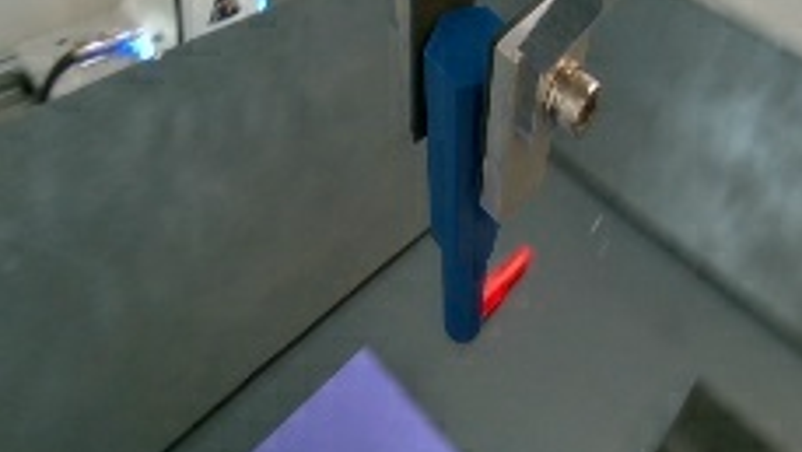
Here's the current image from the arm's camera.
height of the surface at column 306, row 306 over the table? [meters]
It's 0.019 m up.
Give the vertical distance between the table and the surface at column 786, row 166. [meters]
It's 0.088 m up.
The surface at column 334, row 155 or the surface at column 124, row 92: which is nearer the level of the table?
It's the surface at column 334, row 155.
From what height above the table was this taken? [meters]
It's 0.389 m up.
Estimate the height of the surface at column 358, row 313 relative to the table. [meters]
Its height is 0.000 m.
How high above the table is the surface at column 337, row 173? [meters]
Its height is 0.071 m.
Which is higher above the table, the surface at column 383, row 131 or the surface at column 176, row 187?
The surface at column 176, row 187 is higher.
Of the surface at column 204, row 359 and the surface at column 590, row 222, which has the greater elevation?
The surface at column 204, row 359 is higher.
